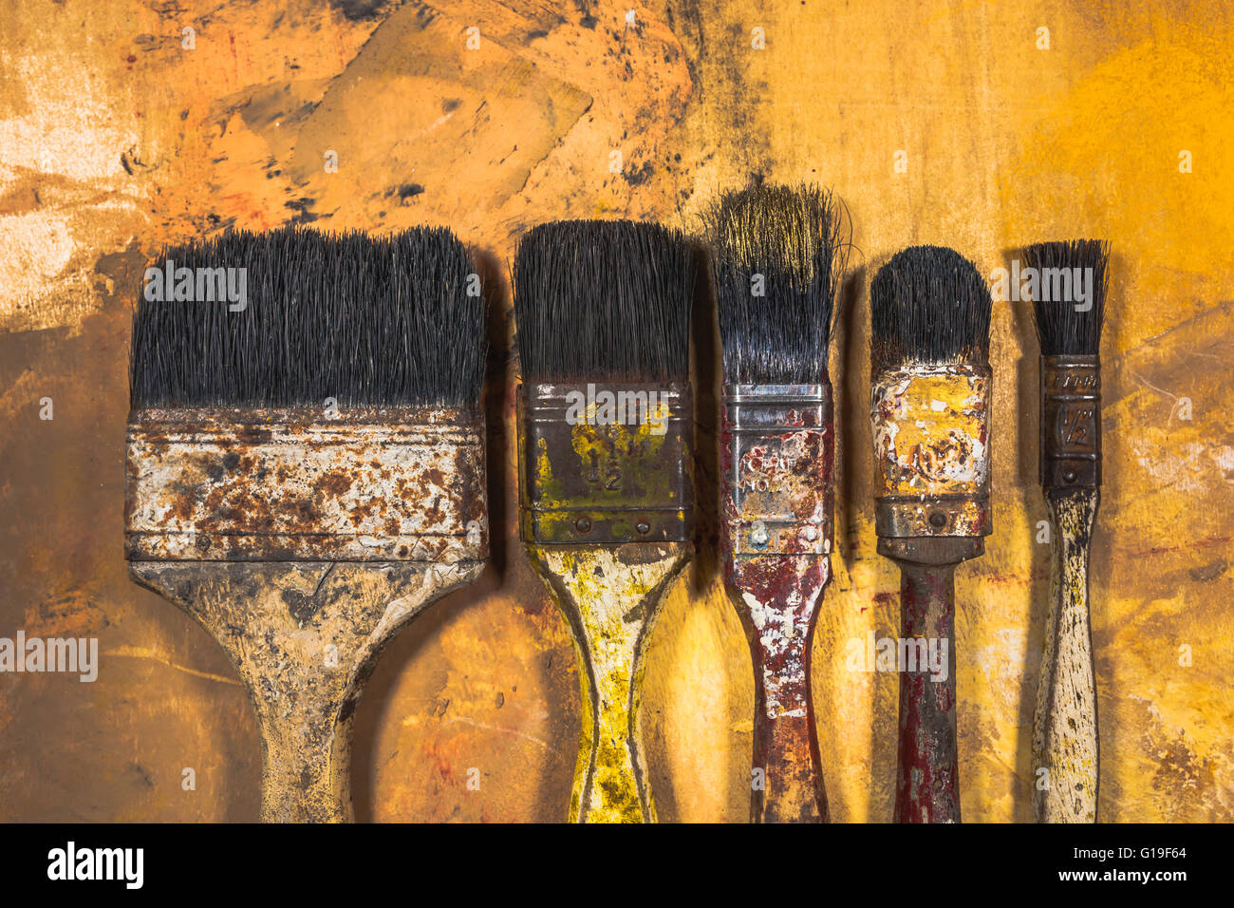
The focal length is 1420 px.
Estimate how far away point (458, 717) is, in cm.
43.1
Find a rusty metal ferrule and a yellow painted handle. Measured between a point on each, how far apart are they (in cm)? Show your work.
Rusty metal ferrule: at (305, 484), depth ≈ 39.7 cm
Yellow painted handle: at (1068, 673), depth ≈ 40.2 cm
Offset in the image plane ≈ 22.1 cm
Depth offset = 40.2 − 39.7 = 0.5 cm
Distance = √(offset in the image plane² + depth offset²) = √(22.1² + 0.5²) = 22.1 cm
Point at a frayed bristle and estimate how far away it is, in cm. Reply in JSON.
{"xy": [312, 324], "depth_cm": 40.1}
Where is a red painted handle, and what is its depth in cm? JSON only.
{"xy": [782, 685], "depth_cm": 39.7}
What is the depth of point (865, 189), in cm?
42.3
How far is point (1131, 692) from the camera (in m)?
0.426
